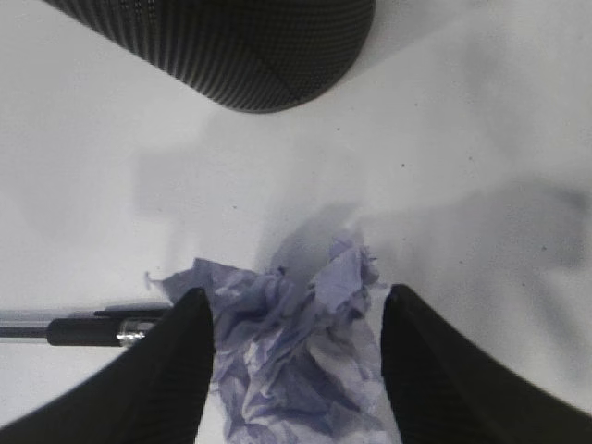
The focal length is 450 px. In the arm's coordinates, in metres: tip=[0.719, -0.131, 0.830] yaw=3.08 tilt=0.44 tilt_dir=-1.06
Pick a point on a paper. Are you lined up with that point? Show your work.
Paper: at (296, 371)
Where the gripper would land: (319, 268)
Offset right in the picture ≈ -0.002 m
Offset up in the picture ≈ -0.026 m
Picture right, in the arm's axes = (cos(yaw), sin(yaw)) = (cos(3.08), sin(3.08)) = (-0.998, 0.062)
Picture up, in the arm's axes = (-sin(yaw), cos(yaw)) = (-0.062, -0.998)
Move = offset right * picture right + offset up * picture up = -0.002 * (-0.998, 0.062) + (-0.026) * (-0.062, -0.998) = (0.004, 0.026) m
New position = tip + move = (0.719, -0.131) + (0.004, 0.026) = (0.723, -0.105) m
Length of the move = sqrt(0.004^2 + 0.026^2) = 0.026 m
Lined up (within 0.02 m)? 0.026 >= 0.02, so no
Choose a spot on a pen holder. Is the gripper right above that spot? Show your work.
Pen holder: at (232, 47)
Where the gripper would land: (319, 268)
Offset right in the picture ≈ -0.011 m
Offset up in the picture ≈ 0.062 m
Picture right, in the arm's axes = (cos(yaw), sin(yaw)) = (cos(3.08), sin(3.08)) = (-0.998, 0.062)
Picture up, in the arm's axes = (-sin(yaw), cos(yaw)) = (-0.062, -0.998)
Move = offset right * picture right + offset up * picture up = -0.011 * (-0.998, 0.062) + 0.062 * (-0.062, -0.998) = (0.007, -0.063) m
New position = tip + move = (0.719, -0.131) + (0.007, -0.063) = (0.726, -0.194) m
Length of the move = sqrt(0.007^2 + (-0.063)^2) = 0.063 m
Lined up (within 0.02 m)? 0.063 >= 0.02, so no
